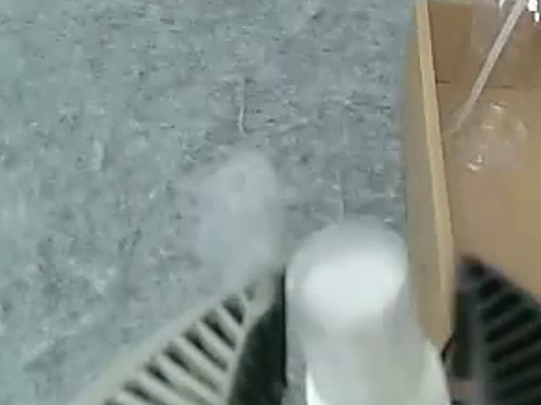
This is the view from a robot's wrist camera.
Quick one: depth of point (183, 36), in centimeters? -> ~39.6cm.
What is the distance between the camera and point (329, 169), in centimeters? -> ~35.3cm.
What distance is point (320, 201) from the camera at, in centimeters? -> ~34.4cm.
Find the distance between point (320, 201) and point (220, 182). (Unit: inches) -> ~1.6in.
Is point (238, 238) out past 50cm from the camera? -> No.
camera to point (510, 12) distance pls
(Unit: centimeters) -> ~28.8cm.
